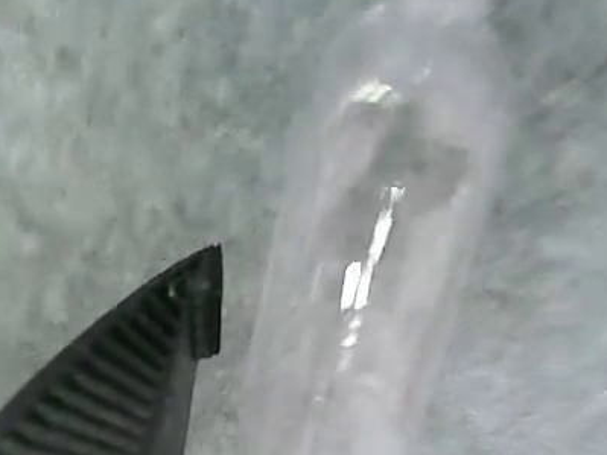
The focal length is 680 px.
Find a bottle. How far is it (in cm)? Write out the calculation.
Location: (394, 155)
Opposite edges: (287, 179), (479, 231)
Size in pixels = sqrt((479 - 287)^2 + (231 - 179)^2) = 199 px
Actual size ≈ 5.2 cm
Depth = focal length * actual size / size in pixels = 680 * 5.2 / 199 = 17.8 cm
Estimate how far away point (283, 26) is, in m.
0.152
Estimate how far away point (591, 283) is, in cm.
18.4
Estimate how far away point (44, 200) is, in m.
0.162
